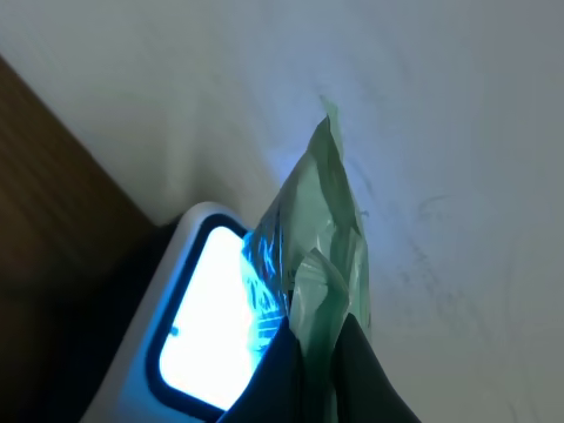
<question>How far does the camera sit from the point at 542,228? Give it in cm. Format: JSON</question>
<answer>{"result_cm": 19.0}</answer>
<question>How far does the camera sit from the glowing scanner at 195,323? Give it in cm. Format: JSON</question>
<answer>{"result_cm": 16.1}</answer>
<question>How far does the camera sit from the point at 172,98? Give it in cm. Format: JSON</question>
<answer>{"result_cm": 20.4}</answer>
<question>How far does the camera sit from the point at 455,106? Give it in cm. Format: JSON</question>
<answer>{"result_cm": 16.8}</answer>
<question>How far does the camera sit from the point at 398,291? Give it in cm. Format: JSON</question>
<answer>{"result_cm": 23.7}</answer>
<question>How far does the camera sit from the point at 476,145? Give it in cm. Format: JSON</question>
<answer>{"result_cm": 17.5}</answer>
